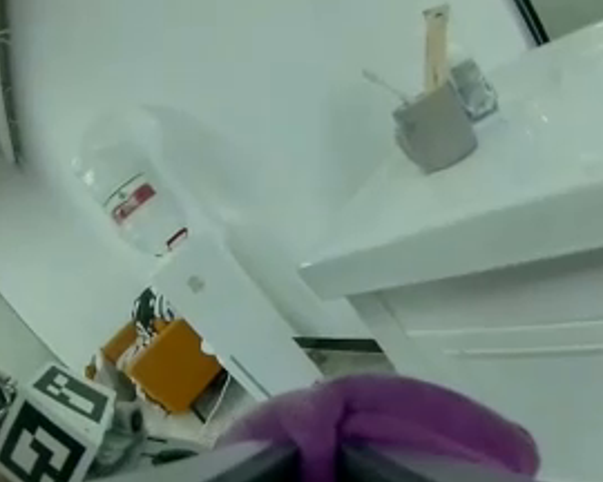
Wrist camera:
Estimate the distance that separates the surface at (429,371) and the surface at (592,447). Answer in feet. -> 0.8 feet
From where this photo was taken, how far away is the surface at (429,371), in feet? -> 1.3 feet
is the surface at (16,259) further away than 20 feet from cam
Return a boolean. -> false
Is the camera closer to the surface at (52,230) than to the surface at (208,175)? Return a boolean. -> false
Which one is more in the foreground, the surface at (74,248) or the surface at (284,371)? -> the surface at (284,371)
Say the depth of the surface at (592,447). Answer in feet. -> 1.0 feet
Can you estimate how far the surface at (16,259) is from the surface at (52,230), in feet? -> 1.5 feet
